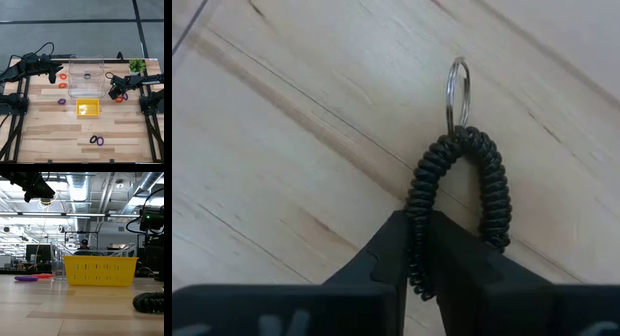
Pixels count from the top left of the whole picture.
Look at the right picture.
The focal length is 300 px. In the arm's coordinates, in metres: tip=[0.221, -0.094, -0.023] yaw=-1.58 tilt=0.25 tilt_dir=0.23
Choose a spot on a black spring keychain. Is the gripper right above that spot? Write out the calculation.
Black spring keychain: at (463, 177)
Where the gripper would land: (418, 221)
Error right in the picture ≈ 0.015 m
Error up in the picture ≈ 0.017 m
Picture right, in the arm's axes = (cos(yaw), sin(yaw)) = (cos(-1.58), sin(-1.58)) = (-0.009, -1.000)
Picture up, in the arm's axes = (-sin(yaw), cos(yaw)) = (1.000, -0.009)
Move = error right × picture right + error up × picture up = 0.015 × (-0.009, -1.000) + 0.017 × (1.000, -0.009) = (0.017, -0.015) m
Goal = tip + move = (0.221, -0.094) + (0.017, -0.015) = (0.238, -0.109) m
Length of the move = √(0.017² + (-0.015)²) = 0.023 m
Lined up (within 0.02 m)? 0.023 ≥ 0.02, so no
